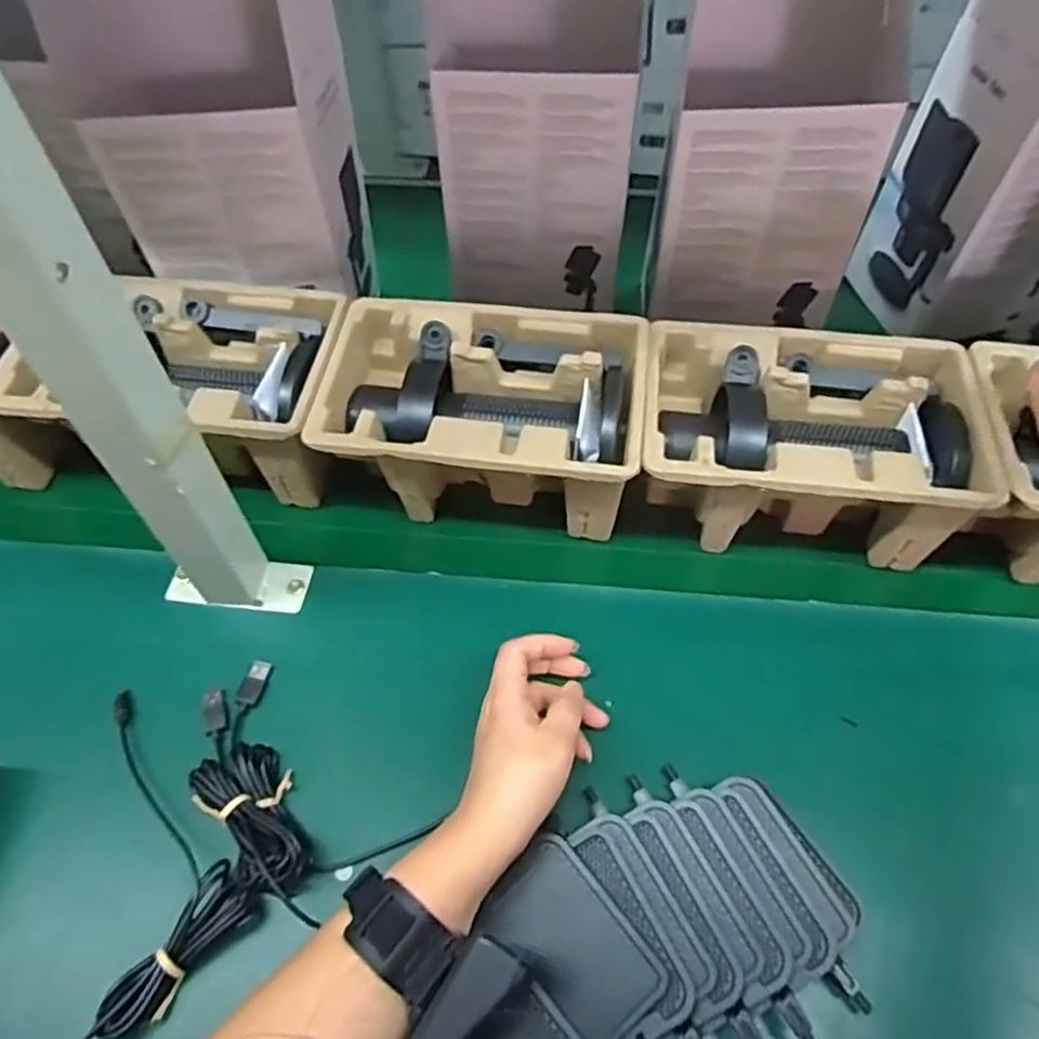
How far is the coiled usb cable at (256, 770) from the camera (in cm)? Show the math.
Opposite edges: (244, 677), (291, 893)
Physical span ≈ 13.4 cm
Apparent span = sqrt((291 - 244)^2 + (893 - 677)^2) = 221 px
Focal length ≈ 730 px
Depth = focal length * physical span / apparent span = 730 * 13.4 / 221 = 44.3 cm
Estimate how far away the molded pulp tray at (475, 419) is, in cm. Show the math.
Opposite edges: (302, 430), (643, 428)
Physical span ≈ 25.9 cm
Apparent span = sqrt((643 - 302)^2 + (430 - 428)^2) = 341 px
Depth = focal length * physical span / apparent span = 730 * 25.9 / 341 = 55.4 cm
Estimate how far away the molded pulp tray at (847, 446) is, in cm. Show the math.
Opposite edges: (642, 433), (1002, 464)
Physical span ≈ 26.8 cm
Apparent span = sqrt((1002 - 642)^2 + (464 - 433)^2) = 361 px
Depth = focal length * physical span / apparent span = 730 * 26.8 / 361 = 54.2 cm
